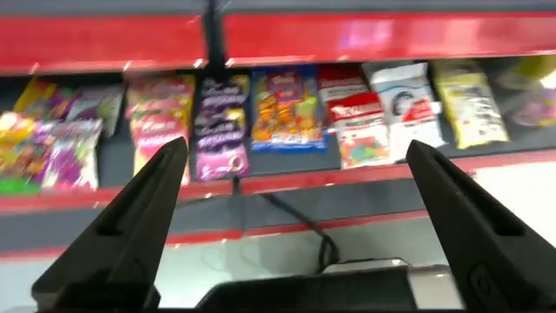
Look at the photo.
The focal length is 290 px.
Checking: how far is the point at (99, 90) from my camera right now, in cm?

63 cm.

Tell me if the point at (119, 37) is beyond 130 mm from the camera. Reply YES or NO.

YES.

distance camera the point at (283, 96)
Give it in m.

I'd estimate 0.63 m.

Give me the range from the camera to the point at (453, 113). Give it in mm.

The camera is 688 mm from the point at (453, 113).

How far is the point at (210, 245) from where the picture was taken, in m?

About 1.00 m from the camera.

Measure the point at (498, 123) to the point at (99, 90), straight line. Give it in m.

It comes to 0.94 m.

